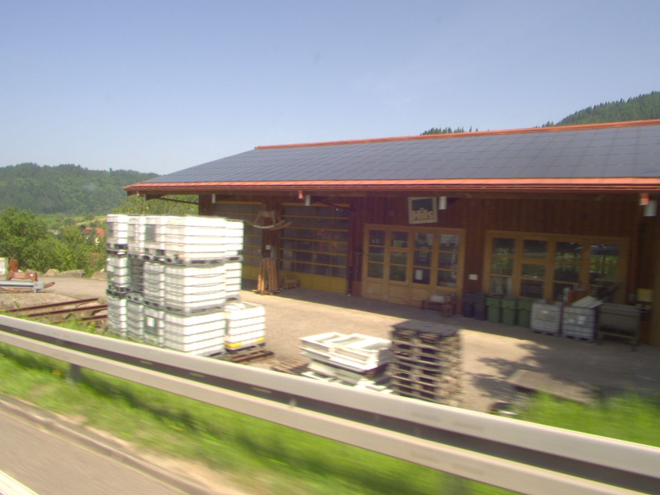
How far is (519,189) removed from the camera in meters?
12.9

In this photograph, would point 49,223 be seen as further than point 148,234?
Yes

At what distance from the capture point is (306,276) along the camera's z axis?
23.9 metres

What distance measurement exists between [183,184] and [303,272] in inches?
325

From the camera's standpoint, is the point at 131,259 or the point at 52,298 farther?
the point at 52,298

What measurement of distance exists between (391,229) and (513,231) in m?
5.61

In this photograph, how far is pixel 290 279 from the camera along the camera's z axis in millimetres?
23840

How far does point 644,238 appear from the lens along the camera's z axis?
1446 centimetres

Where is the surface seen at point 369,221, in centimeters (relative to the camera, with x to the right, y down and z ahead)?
(197, -123, 2106)

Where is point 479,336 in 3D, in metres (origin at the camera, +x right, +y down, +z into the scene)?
(5.36, 3.06, 15.11)

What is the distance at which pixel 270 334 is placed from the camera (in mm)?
14780

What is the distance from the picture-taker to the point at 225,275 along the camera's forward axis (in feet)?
36.8

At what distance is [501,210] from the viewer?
17.3 meters

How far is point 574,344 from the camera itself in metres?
14.2

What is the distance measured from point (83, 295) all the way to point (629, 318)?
73.4 feet

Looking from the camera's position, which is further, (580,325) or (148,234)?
(580,325)

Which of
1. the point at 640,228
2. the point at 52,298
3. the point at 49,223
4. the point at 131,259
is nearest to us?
the point at 131,259

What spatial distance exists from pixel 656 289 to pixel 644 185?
16.9 ft

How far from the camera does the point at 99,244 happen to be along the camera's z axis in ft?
159

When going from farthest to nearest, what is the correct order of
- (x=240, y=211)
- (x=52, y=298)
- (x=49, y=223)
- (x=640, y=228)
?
(x=49, y=223)
(x=240, y=211)
(x=52, y=298)
(x=640, y=228)

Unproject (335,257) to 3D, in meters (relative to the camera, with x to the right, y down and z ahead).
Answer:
(0.38, 0.59, 27.11)

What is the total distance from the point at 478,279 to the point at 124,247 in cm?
1334

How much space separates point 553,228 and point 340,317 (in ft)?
29.5
